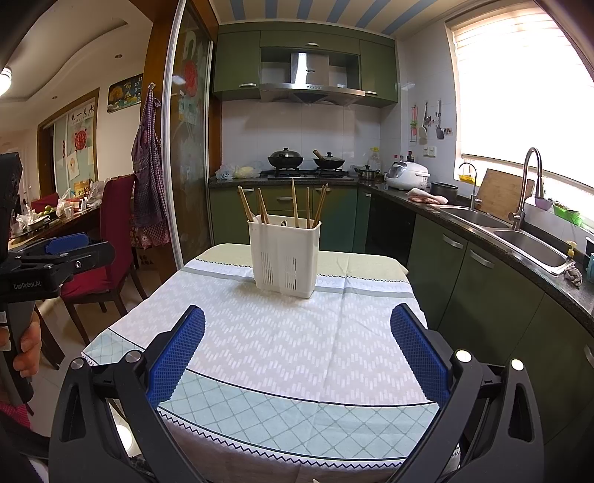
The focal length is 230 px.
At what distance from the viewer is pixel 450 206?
106.3 cm

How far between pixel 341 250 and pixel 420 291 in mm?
1117

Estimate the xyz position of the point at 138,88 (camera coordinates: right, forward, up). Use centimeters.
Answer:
(-180.3, 168.0, 180.2)

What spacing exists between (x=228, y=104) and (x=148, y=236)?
5.180 feet

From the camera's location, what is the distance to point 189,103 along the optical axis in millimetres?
1213

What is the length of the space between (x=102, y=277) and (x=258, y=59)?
2053mm

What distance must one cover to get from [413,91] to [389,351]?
2.24 metres

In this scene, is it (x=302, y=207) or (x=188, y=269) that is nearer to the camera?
(x=188, y=269)

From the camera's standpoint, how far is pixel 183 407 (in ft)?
0.73

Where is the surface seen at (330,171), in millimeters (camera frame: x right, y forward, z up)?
(336, 2084, 705)

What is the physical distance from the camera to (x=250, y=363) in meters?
0.32

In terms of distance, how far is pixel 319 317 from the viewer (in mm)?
421

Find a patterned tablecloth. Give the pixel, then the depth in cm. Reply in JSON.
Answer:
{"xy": [281, 345], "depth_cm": 35.3}

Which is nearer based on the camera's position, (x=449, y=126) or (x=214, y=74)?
(x=449, y=126)

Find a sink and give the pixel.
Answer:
(526, 242)

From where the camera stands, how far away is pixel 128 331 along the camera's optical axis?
340 mm

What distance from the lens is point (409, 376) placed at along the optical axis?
0.902 feet

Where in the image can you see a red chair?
(111, 237)

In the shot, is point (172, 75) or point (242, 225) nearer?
point (172, 75)

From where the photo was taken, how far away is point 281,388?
0.27m
